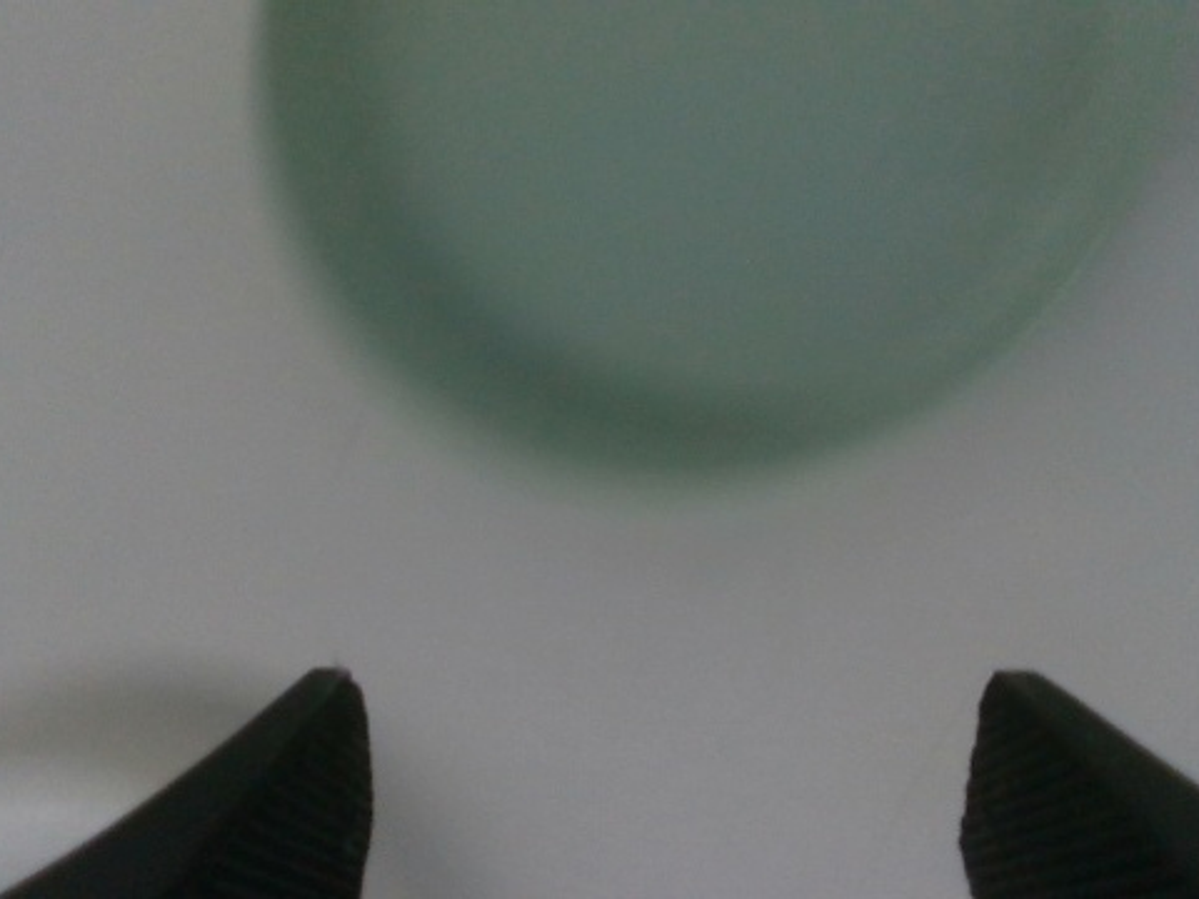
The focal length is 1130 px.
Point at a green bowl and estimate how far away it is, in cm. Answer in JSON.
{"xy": [710, 225], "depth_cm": 23.8}
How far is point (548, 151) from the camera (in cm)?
24.8
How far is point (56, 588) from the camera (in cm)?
25.8
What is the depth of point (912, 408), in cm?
22.7
